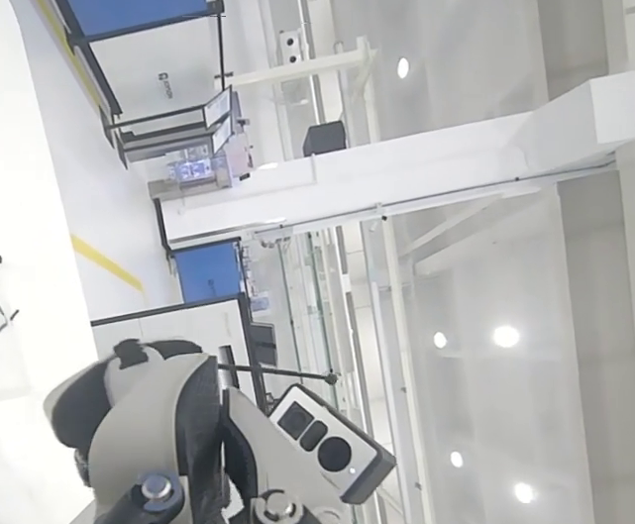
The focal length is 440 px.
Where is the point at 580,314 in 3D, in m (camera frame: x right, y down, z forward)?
(1.812, 0.450, 3.679)

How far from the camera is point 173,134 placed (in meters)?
2.773

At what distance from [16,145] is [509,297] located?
406.4cm

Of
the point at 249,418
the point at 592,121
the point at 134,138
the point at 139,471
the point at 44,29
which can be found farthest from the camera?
the point at 592,121

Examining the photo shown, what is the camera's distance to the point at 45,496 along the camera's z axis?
0.971 ft

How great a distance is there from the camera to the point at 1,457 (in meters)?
0.256

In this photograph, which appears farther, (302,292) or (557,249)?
(302,292)

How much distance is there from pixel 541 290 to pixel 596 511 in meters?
1.662

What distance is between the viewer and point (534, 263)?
3.910 meters

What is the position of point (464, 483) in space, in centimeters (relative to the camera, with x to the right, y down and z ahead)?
(137.7, 212.8, 422.8)

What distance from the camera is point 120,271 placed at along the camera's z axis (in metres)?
2.154

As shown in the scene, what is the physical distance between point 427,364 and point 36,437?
14.963 feet

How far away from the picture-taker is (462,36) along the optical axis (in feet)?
14.333

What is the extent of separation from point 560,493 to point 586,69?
3037mm

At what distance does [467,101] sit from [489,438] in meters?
2.797

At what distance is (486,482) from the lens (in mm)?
4062

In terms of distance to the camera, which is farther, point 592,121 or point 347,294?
point 347,294

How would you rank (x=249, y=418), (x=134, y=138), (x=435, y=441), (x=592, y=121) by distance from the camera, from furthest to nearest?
(x=435, y=441) > (x=592, y=121) > (x=134, y=138) > (x=249, y=418)

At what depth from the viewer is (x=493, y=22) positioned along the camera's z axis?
13.735 feet

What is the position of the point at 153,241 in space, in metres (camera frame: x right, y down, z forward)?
(-1.173, -0.146, 3.088)

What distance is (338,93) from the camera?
4778 millimetres

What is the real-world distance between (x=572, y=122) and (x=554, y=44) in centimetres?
83.8

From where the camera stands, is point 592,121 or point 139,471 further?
point 592,121
